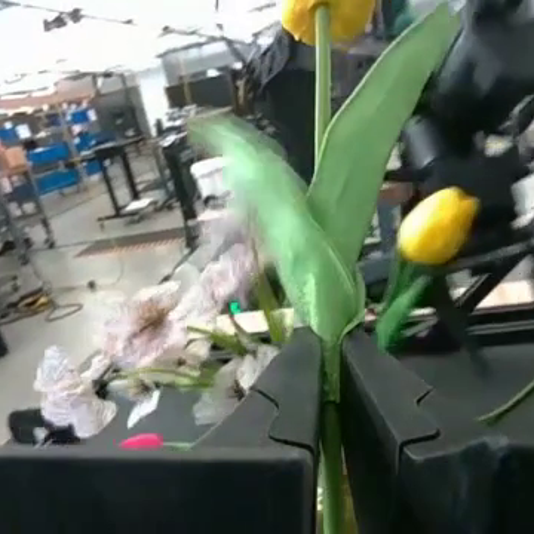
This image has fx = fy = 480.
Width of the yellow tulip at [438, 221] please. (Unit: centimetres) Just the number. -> 3.8
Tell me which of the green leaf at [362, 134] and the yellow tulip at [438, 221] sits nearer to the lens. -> green leaf
